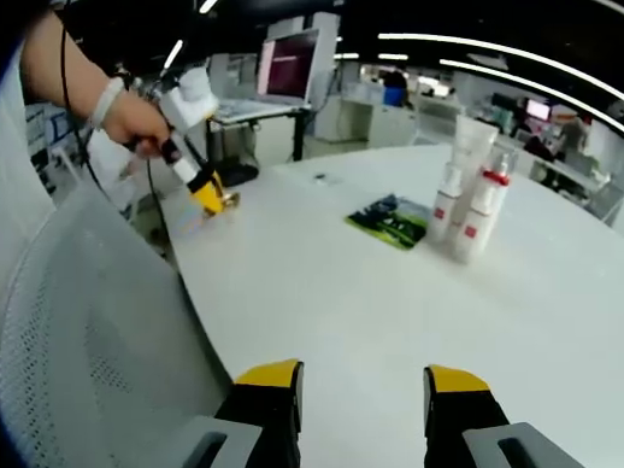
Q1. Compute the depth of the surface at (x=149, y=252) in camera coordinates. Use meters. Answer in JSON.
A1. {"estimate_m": 0.267}

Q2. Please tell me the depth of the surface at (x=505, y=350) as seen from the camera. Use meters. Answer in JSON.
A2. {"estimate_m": 0.183}

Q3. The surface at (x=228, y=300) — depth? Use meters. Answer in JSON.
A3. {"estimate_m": 0.254}

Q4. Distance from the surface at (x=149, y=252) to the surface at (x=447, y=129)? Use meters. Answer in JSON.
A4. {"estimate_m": 2.061}

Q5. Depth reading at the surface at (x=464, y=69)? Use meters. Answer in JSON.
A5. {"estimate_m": 3.575}

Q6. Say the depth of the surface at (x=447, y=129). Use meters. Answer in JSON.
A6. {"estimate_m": 1.682}

